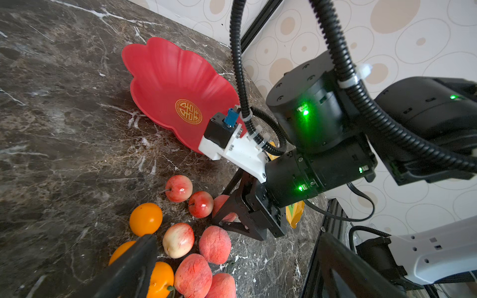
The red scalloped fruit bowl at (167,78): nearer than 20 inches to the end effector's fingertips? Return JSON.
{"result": true}
